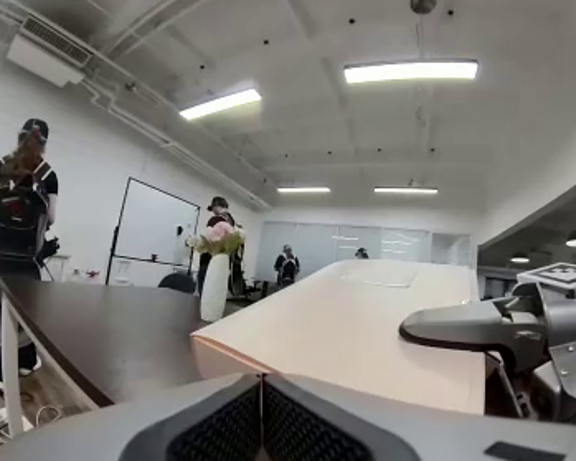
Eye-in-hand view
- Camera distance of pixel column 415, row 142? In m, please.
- 4.59 m
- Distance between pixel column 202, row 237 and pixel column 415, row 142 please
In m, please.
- 5.03 m
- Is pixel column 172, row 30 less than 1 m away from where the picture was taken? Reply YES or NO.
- NO
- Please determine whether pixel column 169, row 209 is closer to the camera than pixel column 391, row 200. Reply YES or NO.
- YES
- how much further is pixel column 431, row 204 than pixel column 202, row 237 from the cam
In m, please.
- 4.84 m
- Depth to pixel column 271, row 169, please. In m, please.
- 6.27 m
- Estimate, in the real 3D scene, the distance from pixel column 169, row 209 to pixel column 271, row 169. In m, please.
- 3.68 m
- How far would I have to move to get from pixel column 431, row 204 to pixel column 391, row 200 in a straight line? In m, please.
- 0.94 m
